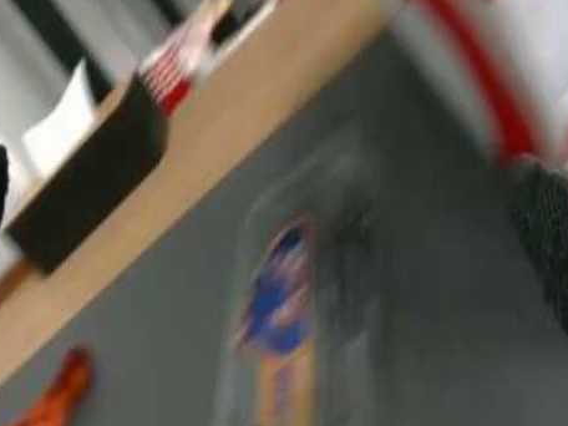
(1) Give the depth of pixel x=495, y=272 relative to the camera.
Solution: 12.6 in.
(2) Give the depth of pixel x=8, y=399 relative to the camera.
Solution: 25.6 in.
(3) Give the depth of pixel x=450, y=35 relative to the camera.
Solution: 10.7 in.
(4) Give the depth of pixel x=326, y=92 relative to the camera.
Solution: 21.6 in.
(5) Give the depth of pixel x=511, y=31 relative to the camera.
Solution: 8.1 in.
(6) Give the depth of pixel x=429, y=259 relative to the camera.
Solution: 14.0 in.
